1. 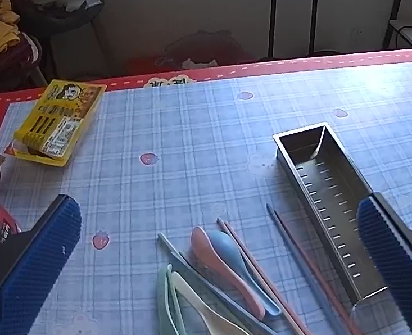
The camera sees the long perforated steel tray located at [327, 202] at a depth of 19.2 inches.
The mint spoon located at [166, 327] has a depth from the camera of 15.3 inches.
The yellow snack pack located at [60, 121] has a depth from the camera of 21.9 inches.
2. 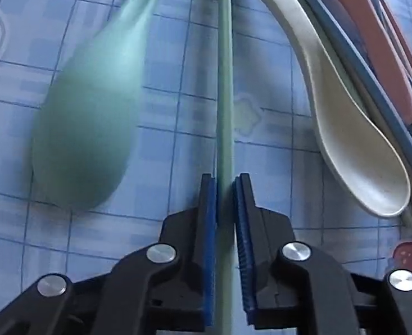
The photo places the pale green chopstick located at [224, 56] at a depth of 5.3 inches.
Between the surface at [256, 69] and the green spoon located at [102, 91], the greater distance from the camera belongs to the surface at [256, 69].
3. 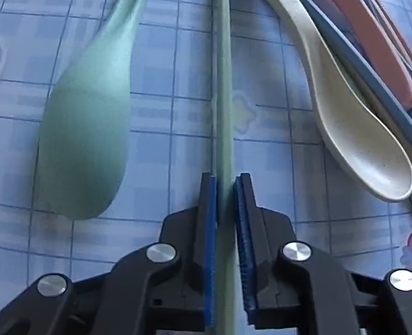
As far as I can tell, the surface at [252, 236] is 3.5 inches from the camera.
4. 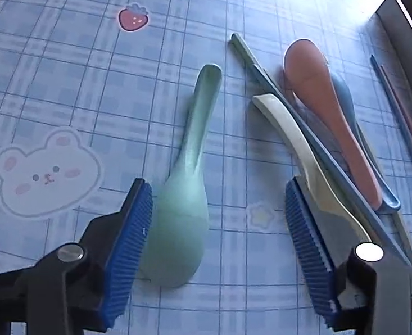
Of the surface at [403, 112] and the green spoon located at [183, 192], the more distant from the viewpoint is the surface at [403, 112].
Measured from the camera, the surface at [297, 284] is 8.3 inches away.
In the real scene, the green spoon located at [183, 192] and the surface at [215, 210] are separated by 1.1 inches, point to point.
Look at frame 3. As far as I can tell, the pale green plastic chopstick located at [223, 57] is 5.5 inches from the camera.
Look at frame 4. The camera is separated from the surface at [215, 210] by 8.5 inches.
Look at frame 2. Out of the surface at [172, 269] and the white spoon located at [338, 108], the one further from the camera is the white spoon located at [338, 108].
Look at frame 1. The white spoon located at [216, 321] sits 15.0 inches from the camera.
